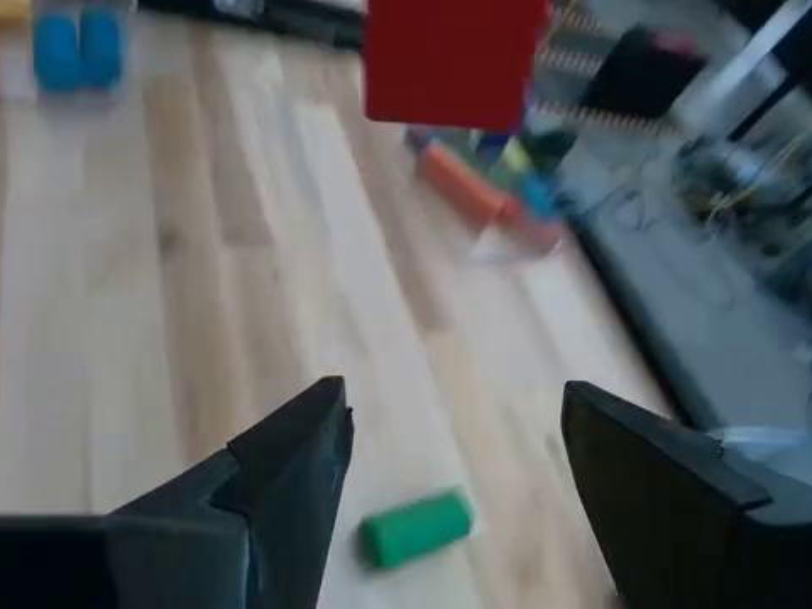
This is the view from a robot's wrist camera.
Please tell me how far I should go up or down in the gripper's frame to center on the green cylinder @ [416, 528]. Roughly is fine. down 7 inches
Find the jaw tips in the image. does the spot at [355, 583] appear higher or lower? lower
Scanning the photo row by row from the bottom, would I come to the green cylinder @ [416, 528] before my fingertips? yes
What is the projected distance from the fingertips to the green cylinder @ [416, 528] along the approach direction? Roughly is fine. 6 inches
